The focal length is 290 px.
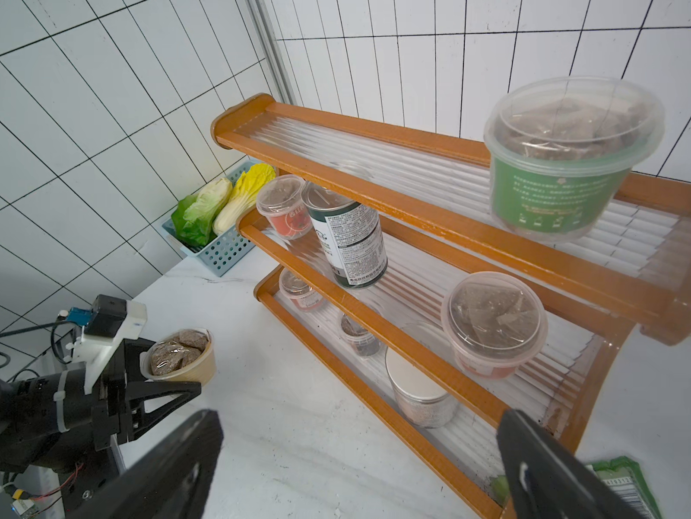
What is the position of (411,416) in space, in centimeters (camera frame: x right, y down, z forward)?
(8.3, 18.3, 35.8)

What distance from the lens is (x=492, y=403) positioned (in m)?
0.24

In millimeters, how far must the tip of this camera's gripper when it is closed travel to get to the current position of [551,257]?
143

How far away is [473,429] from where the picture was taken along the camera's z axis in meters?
0.37

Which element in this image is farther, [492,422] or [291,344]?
[291,344]

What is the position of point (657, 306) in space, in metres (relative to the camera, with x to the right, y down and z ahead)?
(0.150, 0.021, 0.131)

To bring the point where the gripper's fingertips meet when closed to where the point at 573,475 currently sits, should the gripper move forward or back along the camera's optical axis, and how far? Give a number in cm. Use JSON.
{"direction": "back", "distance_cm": 3.0}

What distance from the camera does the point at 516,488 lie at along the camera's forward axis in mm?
84

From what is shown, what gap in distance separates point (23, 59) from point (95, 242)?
31.9 cm

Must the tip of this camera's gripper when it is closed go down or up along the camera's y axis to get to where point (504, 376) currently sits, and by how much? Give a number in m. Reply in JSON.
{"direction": "down", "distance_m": 0.043}

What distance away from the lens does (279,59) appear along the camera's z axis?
0.78 m

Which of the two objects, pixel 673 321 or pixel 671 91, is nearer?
pixel 673 321

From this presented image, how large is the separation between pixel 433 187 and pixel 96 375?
0.38 m

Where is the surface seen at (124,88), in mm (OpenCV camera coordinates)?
(-441, -319, 605)

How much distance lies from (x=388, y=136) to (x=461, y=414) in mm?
342

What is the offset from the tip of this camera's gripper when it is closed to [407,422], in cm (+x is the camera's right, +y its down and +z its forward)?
(7.7, 14.9, 28.4)

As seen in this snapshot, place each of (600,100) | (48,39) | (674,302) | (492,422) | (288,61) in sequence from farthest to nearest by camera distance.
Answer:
(288,61)
(48,39)
(492,422)
(600,100)
(674,302)

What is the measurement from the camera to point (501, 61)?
42.1 centimetres

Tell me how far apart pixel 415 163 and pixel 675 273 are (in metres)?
0.19

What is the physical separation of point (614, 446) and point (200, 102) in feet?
3.07

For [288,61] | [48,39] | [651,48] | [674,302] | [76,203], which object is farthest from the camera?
[288,61]

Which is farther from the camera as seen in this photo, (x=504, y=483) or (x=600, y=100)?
(x=504, y=483)

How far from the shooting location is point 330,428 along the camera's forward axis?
418mm

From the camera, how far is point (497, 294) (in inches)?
9.51

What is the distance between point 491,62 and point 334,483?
601 millimetres

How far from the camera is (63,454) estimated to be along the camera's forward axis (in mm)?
458

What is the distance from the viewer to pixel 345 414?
425mm
